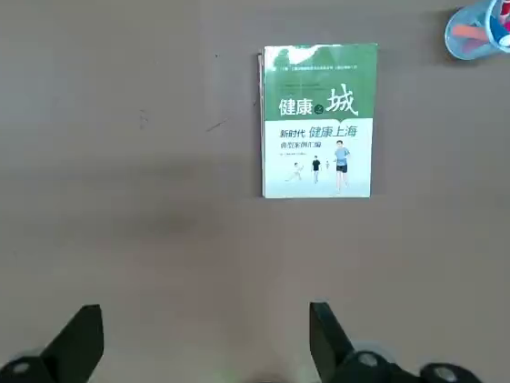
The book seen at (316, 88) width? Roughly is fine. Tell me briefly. The width of the book seen at (316, 88) is 177 millimetres.
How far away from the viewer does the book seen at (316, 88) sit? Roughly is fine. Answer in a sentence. The camera sees the book seen at (316, 88) at a depth of 549 millimetres.
